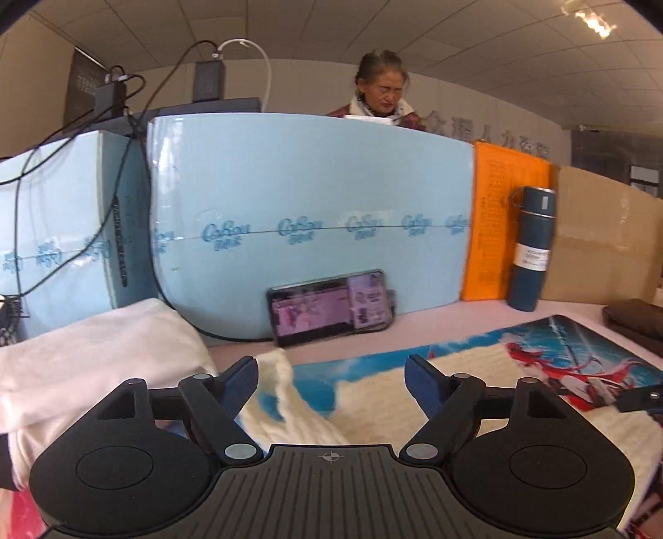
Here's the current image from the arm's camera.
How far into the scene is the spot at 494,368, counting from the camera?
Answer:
0.294 m
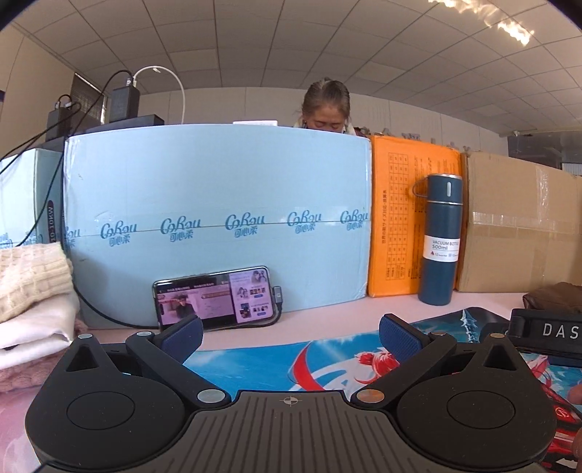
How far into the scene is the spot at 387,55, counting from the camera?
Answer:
2.457 m
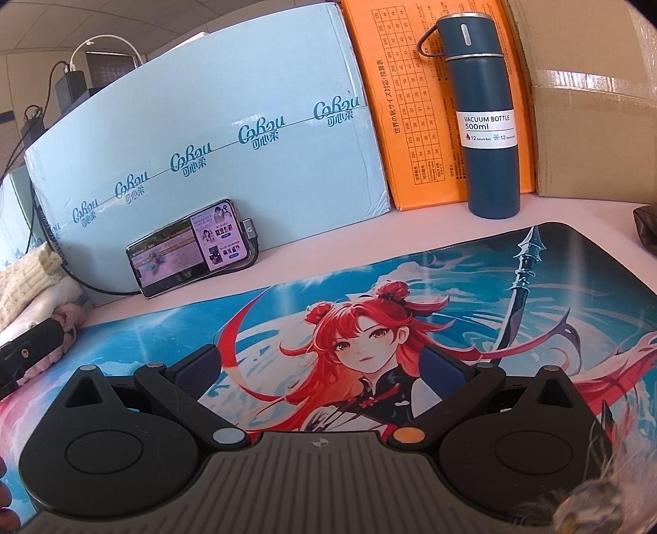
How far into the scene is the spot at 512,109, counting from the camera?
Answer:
0.234 m
